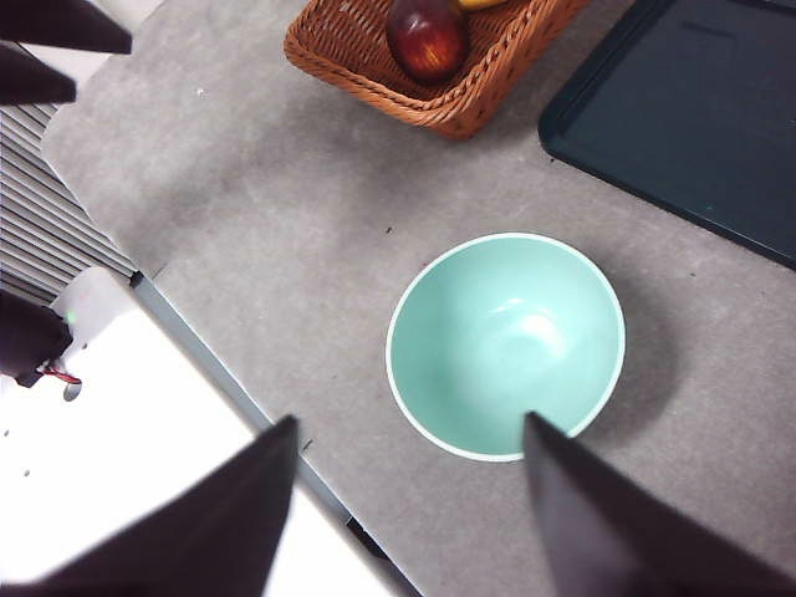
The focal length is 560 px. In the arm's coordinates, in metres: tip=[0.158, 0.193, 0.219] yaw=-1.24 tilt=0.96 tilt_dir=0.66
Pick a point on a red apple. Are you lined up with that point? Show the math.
Red apple: at (427, 30)
Spot straight below the gripper: (571, 536)
Offset right in the image ≈ -0.043 m
Offset up in the image ≈ 0.312 m
Image right, in the arm's axes = (cos(yaw), sin(yaw)) = (cos(-1.24), sin(-1.24)) = (0.325, -0.946)
Image up, in the arm's axes = (-sin(yaw), cos(yaw)) = (0.946, 0.325)
Move = offset right × image right + offset up × image up = -0.043 × (0.325, -0.946) + 0.312 × (0.946, 0.325) = (0.281, 0.142) m
Goal = tip + move = (0.158, 0.193) + (0.281, 0.142) = (0.439, 0.335) m
Distance to move = √(0.281² + 0.142²) = 0.315 m
Lined up (within 0.02 m)? 0.315 ≥ 0.02, so no
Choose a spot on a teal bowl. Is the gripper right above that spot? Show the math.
Teal bowl: at (506, 328)
Spot straight below the gripper: (571, 536)
Offset right in the image ≈ -0.021 m
Offset up in the image ≈ 0.114 m
Image right, in the arm's axes = (cos(yaw), sin(yaw)) = (cos(-1.24), sin(-1.24)) = (0.325, -0.946)
Image up, in the arm's axes = (-sin(yaw), cos(yaw)) = (0.946, 0.325)
Move = offset right × image right + offset up × image up = -0.021 × (0.325, -0.946) + 0.114 × (0.946, 0.325) = (0.101, 0.057) m
Goal = tip + move = (0.158, 0.193) + (0.101, 0.057) = (0.259, 0.250) m
Distance to move = √(0.101² + 0.057²) = 0.116 m
Lined up (within 0.02 m)? 0.116 ≥ 0.02, so no
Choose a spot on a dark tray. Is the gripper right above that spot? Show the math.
Dark tray: at (675, 112)
Spot straight below the gripper: (571, 536)
Offset right in the image ≈ 0.097 m
Offset up in the image ≈ 0.240 m
Image right, in the arm's axes = (cos(yaw), sin(yaw)) = (cos(-1.24), sin(-1.24)) = (0.325, -0.946)
Image up, in the arm's axes = (-sin(yaw), cos(yaw)) = (0.946, 0.325)
Move = offset right × image right + offset up × image up = 0.097 × (0.325, -0.946) + 0.240 × (0.946, 0.325) = (0.259, -0.014) m
Goal = tip + move = (0.158, 0.193) + (0.259, -0.014) = (0.417, 0.179) m
Distance to move = √(0.259² + (-0.014)²) = 0.259 m
Lined up (within 0.02 m)? 0.259 ≥ 0.02, so no
